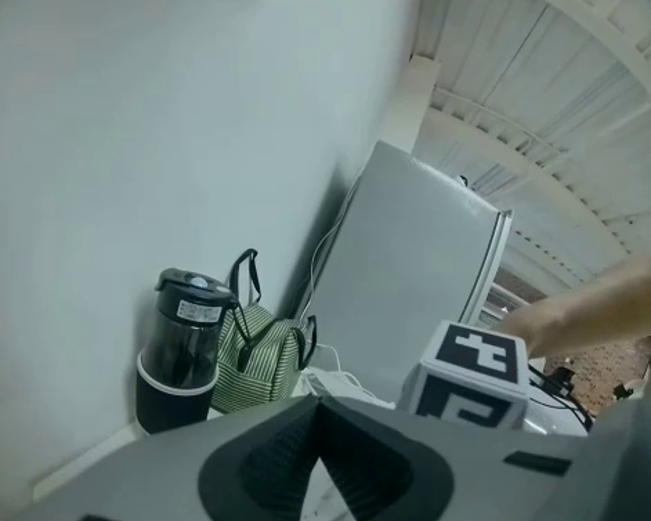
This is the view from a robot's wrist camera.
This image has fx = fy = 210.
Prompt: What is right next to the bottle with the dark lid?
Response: A green striped bag

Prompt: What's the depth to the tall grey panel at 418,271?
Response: 725 millimeters

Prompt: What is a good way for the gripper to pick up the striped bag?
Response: Grasp it by its dark handles and lift slowly so it doesn't swing.

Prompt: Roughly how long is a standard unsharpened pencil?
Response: A standard unsharpened pencil is about 19 centimetres long.

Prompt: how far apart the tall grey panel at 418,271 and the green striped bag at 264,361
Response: 601 millimeters

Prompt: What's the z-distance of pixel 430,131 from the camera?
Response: 2518 millimeters

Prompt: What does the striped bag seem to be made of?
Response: Woven fabric

